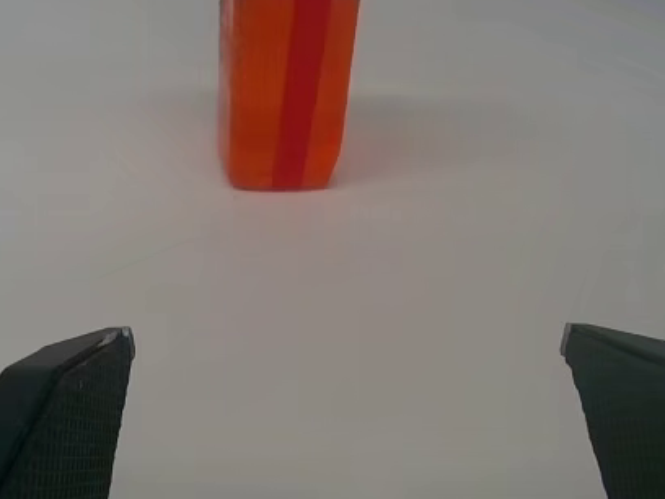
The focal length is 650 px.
| pixel (289,18) z-depth | 0.208 m |
| pixel (253,186) depth from viewpoint | 0.241 m |
| farther one between pixel (323,232) and pixel (28,410) | Pixel (323,232) |
